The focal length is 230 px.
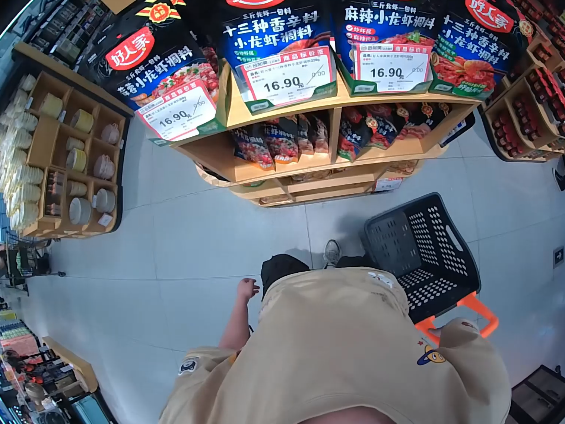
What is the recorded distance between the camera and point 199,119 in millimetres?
399

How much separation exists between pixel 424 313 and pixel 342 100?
0.815m

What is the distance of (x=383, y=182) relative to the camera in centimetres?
102.1

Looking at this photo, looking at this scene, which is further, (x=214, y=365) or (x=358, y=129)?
(x=358, y=129)

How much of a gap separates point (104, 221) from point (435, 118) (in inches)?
96.28

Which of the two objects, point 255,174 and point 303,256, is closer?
point 255,174

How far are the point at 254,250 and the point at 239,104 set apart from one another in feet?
3.650

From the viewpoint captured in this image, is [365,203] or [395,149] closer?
[395,149]

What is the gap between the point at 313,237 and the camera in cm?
142.6

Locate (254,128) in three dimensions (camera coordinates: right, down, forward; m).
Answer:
(-0.080, -0.231, 0.604)

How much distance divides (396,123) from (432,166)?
133.2cm

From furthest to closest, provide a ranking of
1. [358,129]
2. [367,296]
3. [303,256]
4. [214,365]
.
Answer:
[303,256] > [358,129] > [367,296] > [214,365]

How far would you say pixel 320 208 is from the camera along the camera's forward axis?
4.689 ft

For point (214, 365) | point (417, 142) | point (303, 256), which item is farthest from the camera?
point (303, 256)

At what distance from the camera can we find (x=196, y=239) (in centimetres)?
152.4

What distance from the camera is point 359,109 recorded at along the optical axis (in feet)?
1.603

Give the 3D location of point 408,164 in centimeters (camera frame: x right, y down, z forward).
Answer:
(57.0, -22.4, 91.3)

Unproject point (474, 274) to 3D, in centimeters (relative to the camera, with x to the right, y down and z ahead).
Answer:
(78.9, 24.8, 66.7)

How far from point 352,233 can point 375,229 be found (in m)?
0.147

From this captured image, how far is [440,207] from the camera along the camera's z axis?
0.830 meters

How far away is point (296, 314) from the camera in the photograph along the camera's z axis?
32.5cm

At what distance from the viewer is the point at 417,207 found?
1074 mm

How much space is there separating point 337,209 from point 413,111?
3.198 ft
